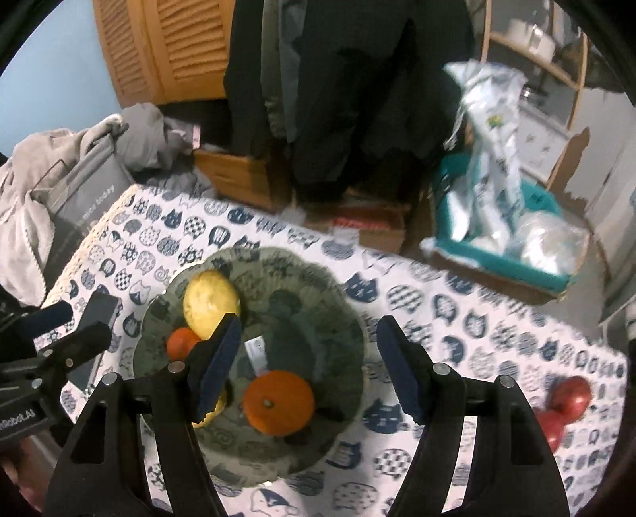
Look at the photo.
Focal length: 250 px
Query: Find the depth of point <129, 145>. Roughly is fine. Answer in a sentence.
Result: Point <129, 145> lies at roughly 0.51 meters from the camera.
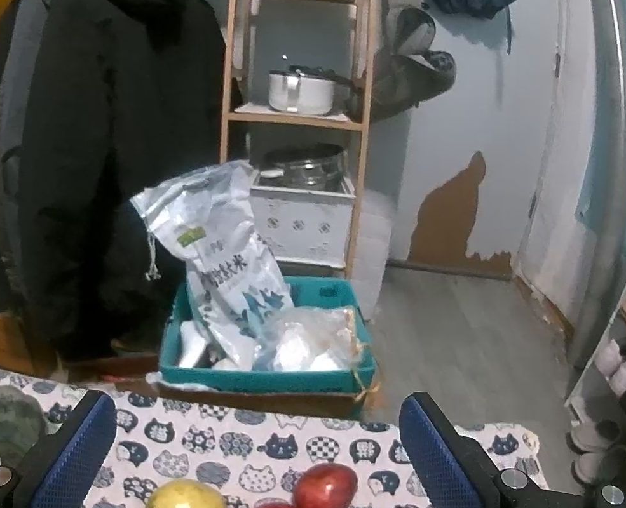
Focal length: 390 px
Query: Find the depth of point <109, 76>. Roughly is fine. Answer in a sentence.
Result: Point <109, 76> lies at roughly 0.57 meters from the camera.
